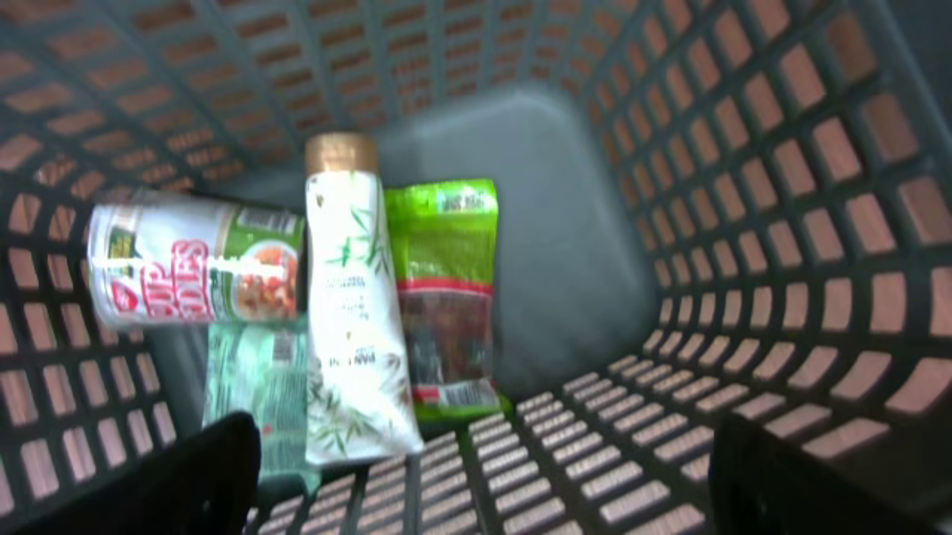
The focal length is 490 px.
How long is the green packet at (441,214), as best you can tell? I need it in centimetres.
17.2 cm
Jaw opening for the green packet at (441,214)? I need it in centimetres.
6.7 cm
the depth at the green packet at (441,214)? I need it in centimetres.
36.2 cm
